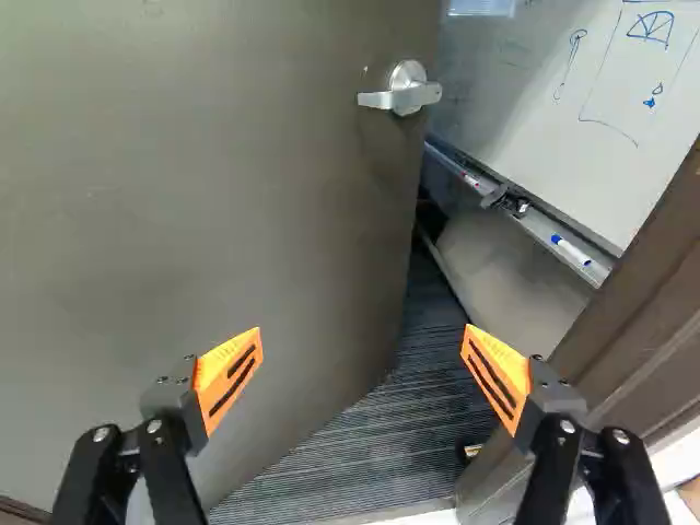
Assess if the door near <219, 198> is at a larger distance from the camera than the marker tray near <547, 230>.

No.

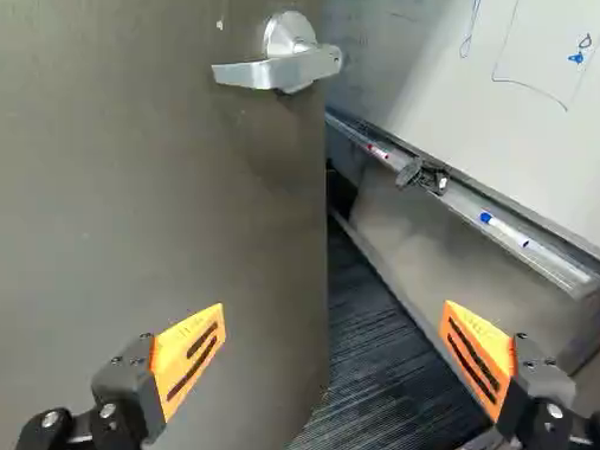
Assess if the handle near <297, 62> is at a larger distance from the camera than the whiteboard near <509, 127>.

No.

